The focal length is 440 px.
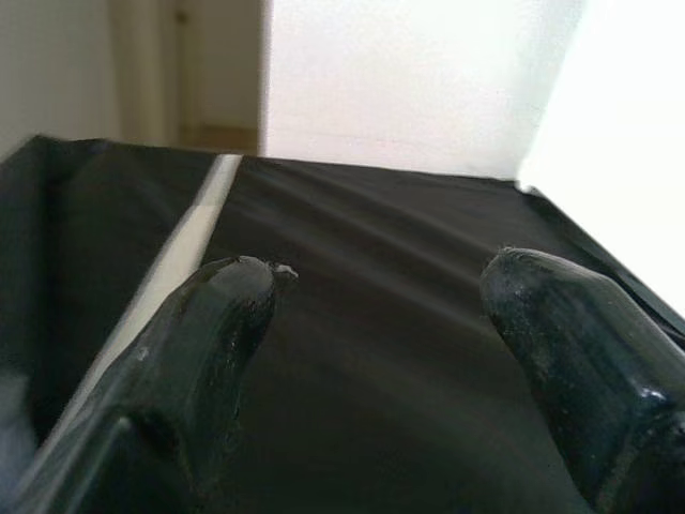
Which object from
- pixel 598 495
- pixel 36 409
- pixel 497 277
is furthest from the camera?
pixel 36 409

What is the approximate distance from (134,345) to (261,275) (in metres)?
0.028

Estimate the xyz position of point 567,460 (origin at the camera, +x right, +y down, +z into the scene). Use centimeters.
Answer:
(3.5, 3.3, 6.9)

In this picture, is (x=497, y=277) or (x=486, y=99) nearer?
(x=497, y=277)

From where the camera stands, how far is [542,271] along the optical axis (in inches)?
3.17

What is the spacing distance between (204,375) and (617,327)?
0.061 m

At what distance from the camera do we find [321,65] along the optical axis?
0.611 m

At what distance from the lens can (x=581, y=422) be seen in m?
0.066

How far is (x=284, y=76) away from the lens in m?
0.613

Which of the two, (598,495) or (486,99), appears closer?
(598,495)

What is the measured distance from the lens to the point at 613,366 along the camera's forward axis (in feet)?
0.203

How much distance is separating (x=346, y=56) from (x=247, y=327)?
1.983 feet

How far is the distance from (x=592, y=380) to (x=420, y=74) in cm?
62.6

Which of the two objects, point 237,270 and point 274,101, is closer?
point 237,270

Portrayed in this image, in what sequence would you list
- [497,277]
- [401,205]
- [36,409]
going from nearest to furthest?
[497,277], [36,409], [401,205]

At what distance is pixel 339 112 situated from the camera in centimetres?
63.5

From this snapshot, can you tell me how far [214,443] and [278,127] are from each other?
24.17 inches

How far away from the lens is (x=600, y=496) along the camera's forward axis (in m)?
0.064

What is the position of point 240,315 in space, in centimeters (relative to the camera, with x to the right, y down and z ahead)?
(-1.8, 1.1, 7.4)

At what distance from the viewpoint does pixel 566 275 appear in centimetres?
7.5

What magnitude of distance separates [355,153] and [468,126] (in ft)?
0.566

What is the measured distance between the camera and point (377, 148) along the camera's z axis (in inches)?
25.79

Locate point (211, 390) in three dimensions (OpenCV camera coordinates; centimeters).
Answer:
(-2.0, 2.0, 6.4)
